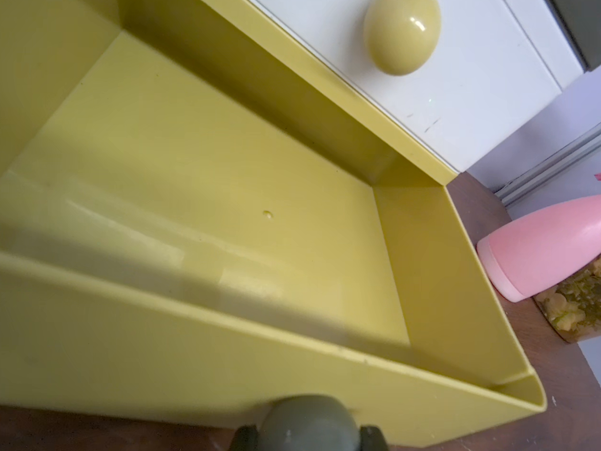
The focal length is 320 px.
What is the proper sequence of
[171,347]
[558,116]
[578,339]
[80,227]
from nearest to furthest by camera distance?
[171,347], [80,227], [578,339], [558,116]

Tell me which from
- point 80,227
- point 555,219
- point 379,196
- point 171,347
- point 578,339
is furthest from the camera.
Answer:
point 578,339

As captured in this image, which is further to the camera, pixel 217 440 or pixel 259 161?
pixel 259 161

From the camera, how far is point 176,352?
68 millimetres

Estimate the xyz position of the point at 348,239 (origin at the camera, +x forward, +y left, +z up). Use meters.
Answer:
(0.201, -0.031, -0.009)

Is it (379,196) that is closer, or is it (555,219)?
(379,196)

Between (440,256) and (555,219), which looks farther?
(555,219)

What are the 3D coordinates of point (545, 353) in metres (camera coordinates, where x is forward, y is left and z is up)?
(0.356, -0.296, -0.144)

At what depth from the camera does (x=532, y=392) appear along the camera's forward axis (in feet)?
0.420

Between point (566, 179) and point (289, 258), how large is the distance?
65.2 centimetres

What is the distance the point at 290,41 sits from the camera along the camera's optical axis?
0.140 m

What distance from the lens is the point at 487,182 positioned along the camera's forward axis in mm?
644

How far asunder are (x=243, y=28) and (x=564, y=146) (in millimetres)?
689

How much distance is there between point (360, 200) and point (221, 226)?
0.408 feet

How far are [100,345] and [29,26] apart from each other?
7.8 cm

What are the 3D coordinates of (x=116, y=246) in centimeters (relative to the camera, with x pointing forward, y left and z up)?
(11.0, 6.0, -0.7)

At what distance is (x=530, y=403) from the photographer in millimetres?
125

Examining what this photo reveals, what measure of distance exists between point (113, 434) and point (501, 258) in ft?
1.270

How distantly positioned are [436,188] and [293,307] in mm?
126

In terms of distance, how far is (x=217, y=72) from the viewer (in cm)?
19.9

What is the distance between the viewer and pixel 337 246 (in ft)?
0.619

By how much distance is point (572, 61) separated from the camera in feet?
0.484

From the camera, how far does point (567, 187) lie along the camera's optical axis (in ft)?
1.851
